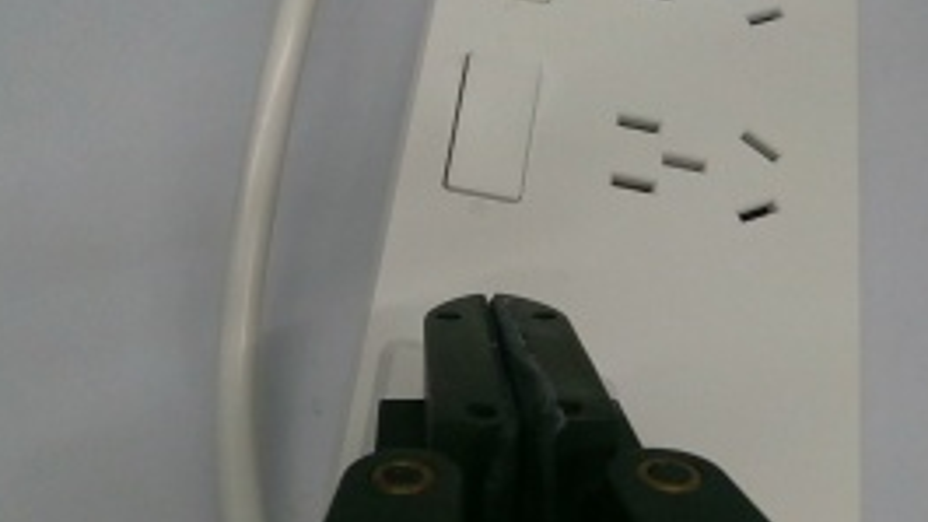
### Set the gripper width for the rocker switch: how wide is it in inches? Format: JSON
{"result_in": 0.5}

